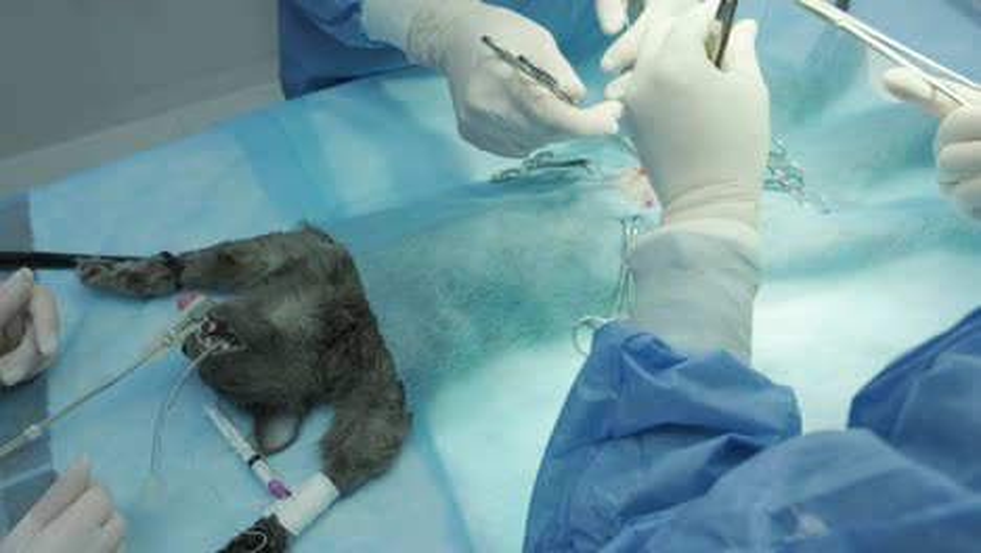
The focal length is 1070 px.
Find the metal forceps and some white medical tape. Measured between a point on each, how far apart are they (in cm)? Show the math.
Metal forceps: pixel (546, 82), depth ≈ 73.3 cm
White medical tape: pixel (304, 503), depth ≈ 66.9 cm
Difference across the image ≈ 31.5 cm
Depth difference = 73.3 - 66.9 = 6.4 cm
Straight-line distance = sqrt(difference across the image^2 + depth difference^2) = sqrt(31.5^2 + 6.4^2) = 32.1 cm
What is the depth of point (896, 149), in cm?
80.7
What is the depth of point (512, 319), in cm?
75.1
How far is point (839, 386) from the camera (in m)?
0.702
